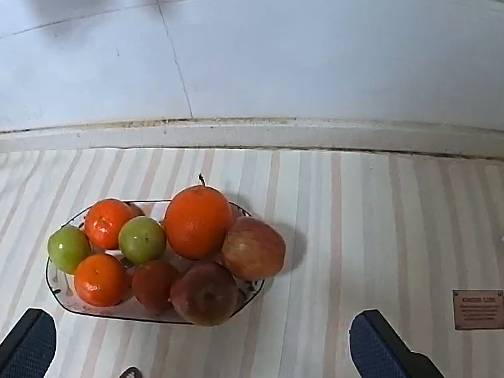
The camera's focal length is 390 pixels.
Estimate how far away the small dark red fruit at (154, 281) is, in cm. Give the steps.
Real size: about 5.4 cm
Endpoints: (146, 310), (160, 261)
Size in the image = sqrt((160 - 146)^2 + (310 - 261)^2) = 51 px
Depth = focal length * real size / size in the image = 390 * 5.4 / 51 = 41.3 cm
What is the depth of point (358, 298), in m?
0.395
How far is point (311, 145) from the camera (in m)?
0.524
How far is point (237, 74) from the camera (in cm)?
46.4
